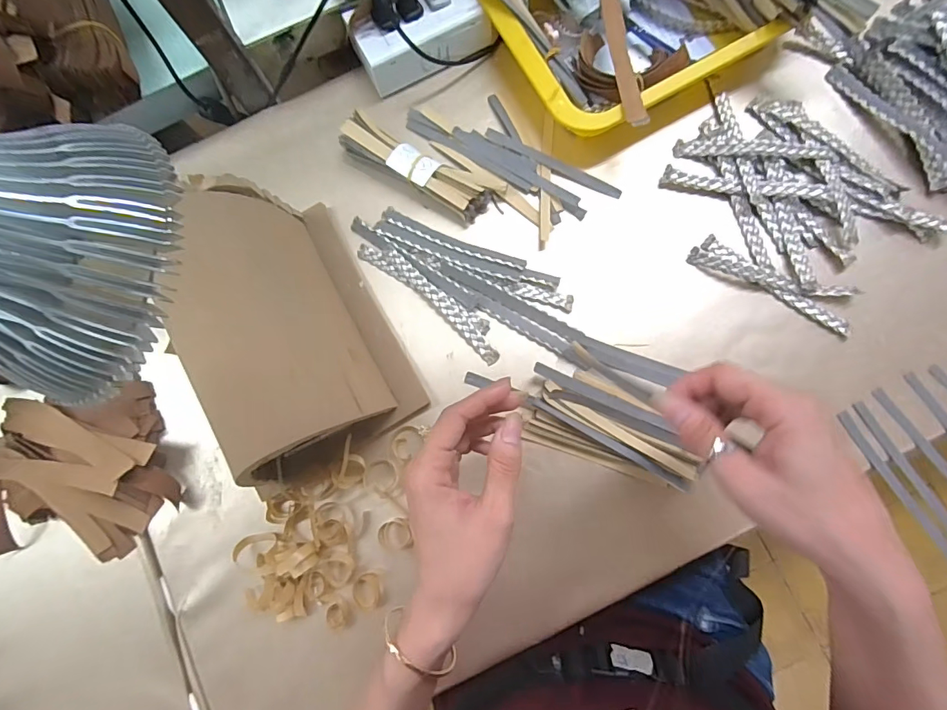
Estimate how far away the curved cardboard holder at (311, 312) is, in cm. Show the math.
Endpoints: (192, 176), (317, 443)
Real size ≈ 22.2 cm
Size in pixels = √((317 − 192)² + (443 − 176)²) = 295 px
Focal length ≈ 450 px
Depth = focal length × real size / size in pixels = 450 × 22.2 / 295 = 33.9 cm
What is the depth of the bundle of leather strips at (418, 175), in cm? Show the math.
Endpoints: (342, 124), (485, 211)
Real size ≈ 14.8 cm
Size in pixels = √((485 − 342)² + (211 − 124)²) = 167 px
Depth = focal length × real size / size in pixels = 450 × 14.8 / 167 = 39.9 cm
